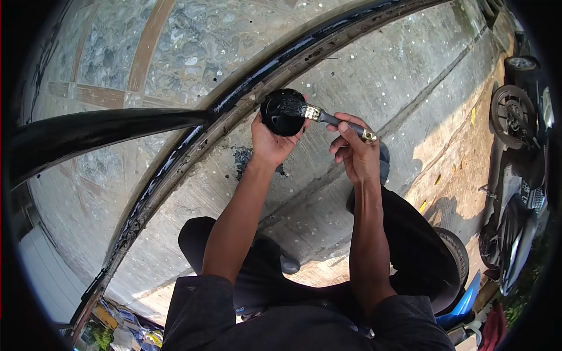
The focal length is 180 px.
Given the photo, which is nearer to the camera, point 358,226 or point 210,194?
point 358,226

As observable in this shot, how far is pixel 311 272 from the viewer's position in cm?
77.2

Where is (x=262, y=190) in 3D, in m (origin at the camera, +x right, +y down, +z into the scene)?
(-0.041, 0.040, 0.338)

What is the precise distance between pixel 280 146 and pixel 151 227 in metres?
0.643

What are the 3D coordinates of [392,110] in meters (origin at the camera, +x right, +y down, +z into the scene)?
(0.369, -0.200, 0.507)

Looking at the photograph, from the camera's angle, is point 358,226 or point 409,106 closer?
point 358,226

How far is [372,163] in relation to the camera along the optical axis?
276mm

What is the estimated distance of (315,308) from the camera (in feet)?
1.029

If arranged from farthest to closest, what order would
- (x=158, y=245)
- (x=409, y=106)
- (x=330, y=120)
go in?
(x=158, y=245)
(x=409, y=106)
(x=330, y=120)

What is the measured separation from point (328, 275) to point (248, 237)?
0.710 meters

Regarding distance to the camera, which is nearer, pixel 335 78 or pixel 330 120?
pixel 330 120

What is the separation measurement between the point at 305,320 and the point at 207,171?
18.57 inches

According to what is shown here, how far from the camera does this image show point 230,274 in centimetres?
26.8

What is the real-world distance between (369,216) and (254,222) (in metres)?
0.217

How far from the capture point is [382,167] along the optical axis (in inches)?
20.88

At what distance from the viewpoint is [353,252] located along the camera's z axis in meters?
0.321

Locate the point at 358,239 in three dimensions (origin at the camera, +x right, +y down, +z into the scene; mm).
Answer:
(144, 138, 312)

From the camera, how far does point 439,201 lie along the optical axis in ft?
2.331

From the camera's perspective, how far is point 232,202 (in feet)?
1.047

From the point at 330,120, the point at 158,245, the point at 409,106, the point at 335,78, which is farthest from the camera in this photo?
the point at 158,245

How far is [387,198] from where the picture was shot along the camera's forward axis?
47.4cm

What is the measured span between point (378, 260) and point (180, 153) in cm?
54.9

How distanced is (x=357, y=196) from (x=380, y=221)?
0.218 feet
